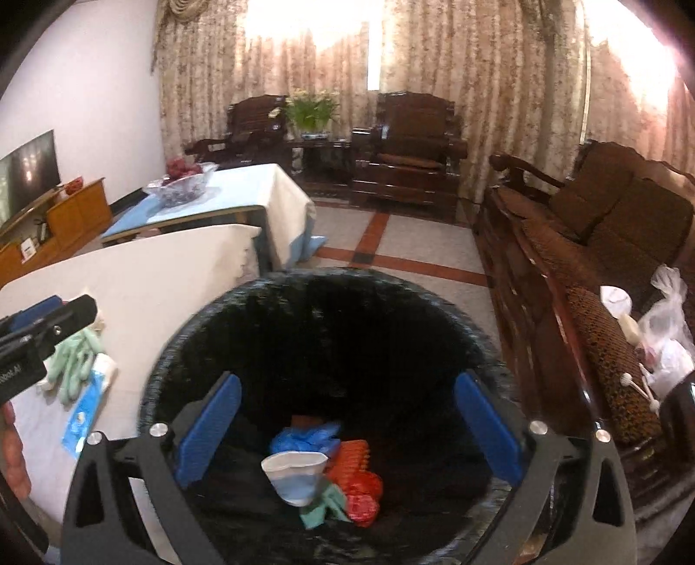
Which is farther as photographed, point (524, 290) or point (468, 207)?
point (468, 207)

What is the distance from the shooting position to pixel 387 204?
1991 mm

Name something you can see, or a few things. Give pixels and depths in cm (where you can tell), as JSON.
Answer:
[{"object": "blue crumple", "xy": [304, 437], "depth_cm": 35.7}, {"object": "green scrap", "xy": [326, 504], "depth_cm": 29.0}, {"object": "dark wooden sofa", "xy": [608, 226]}, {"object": "glass fruit bowl", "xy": [183, 183]}, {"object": "white paper cup", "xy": [296, 476], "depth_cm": 28.7}, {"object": "white table", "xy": [165, 278], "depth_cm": 36.7}]

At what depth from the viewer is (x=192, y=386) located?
0.745 feet

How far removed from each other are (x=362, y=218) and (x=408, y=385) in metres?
1.614

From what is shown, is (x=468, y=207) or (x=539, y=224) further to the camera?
(x=468, y=207)

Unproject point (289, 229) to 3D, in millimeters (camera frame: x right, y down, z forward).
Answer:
(-241, -269, 1050)

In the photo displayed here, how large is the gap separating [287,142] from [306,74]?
0.868 metres

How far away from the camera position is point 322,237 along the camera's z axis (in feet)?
4.942

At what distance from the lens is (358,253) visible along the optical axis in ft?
4.683

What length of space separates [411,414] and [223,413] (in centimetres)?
28.7

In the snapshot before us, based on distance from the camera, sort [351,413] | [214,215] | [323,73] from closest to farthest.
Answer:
1. [351,413]
2. [214,215]
3. [323,73]

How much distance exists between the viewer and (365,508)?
271 mm

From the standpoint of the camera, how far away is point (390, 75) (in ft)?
6.111

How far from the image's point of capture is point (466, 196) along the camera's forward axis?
2374 millimetres

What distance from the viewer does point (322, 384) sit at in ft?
1.281

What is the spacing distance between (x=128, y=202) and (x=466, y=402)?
4080 mm

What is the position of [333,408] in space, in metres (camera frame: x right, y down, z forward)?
(-0.024, 0.184, 0.408)
